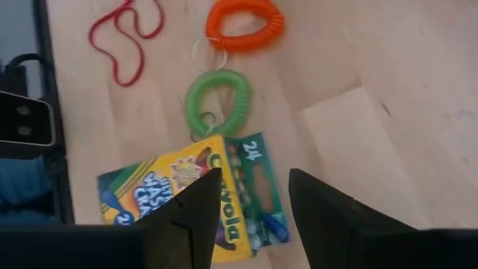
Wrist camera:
- How much must you move, and which ways, to put your fingers on the yellow crayon box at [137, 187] in inches?
- The yellow crayon box is 3 inches to the left, 1 inch down and 2 inches forward.
- Work out where to send the fingers, relative to themselves, to reach the orange coil. (in inches)
- 0 inches to the left, 2 inches up and 3 inches forward, relative to the hand.
